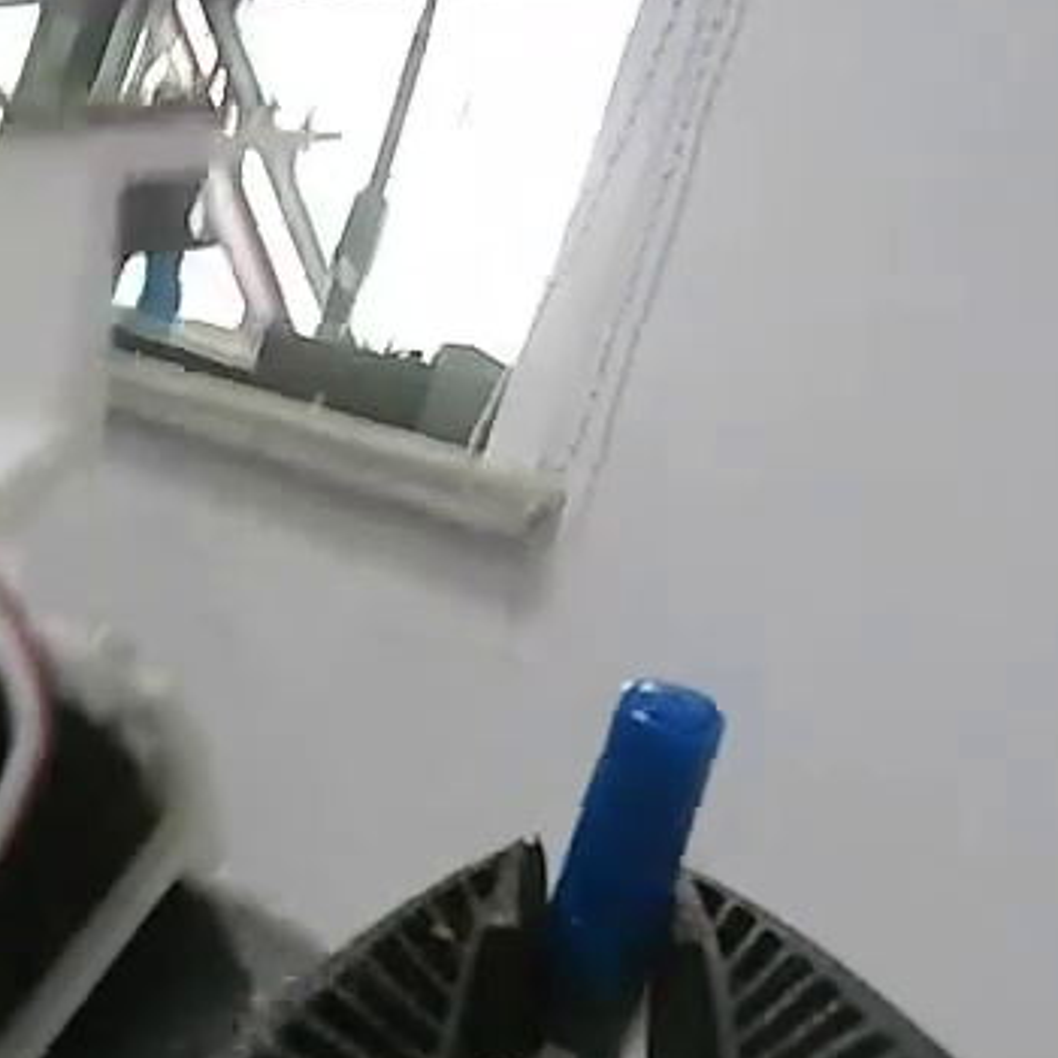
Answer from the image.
estimated depth of the blue cap ... 119 mm
object length the blue cap ... 28 mm
